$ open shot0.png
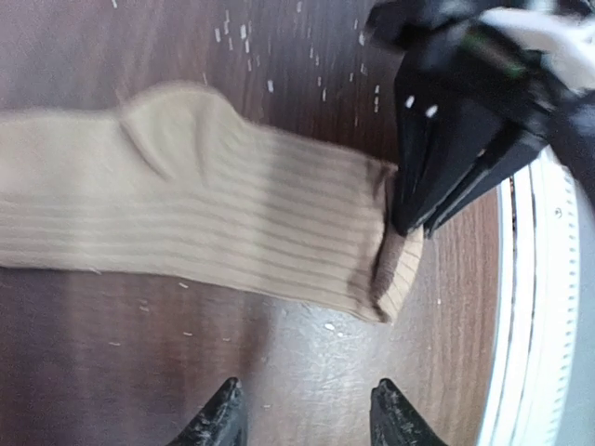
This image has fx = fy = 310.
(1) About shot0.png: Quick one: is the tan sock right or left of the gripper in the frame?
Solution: Left
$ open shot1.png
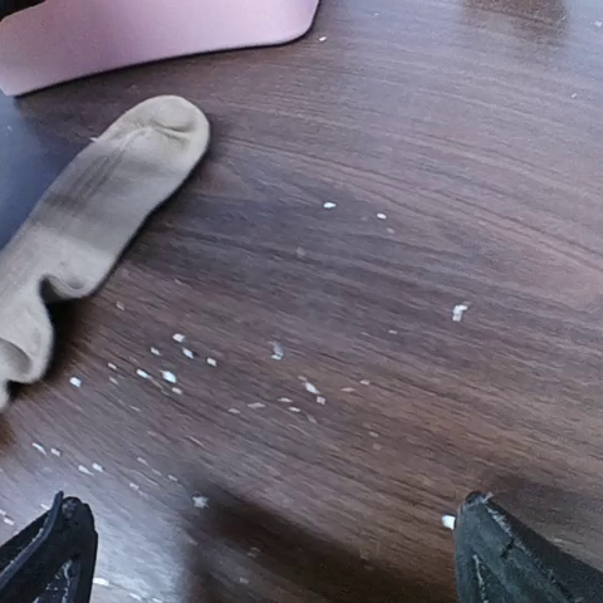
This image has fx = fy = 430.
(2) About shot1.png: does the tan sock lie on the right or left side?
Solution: Left
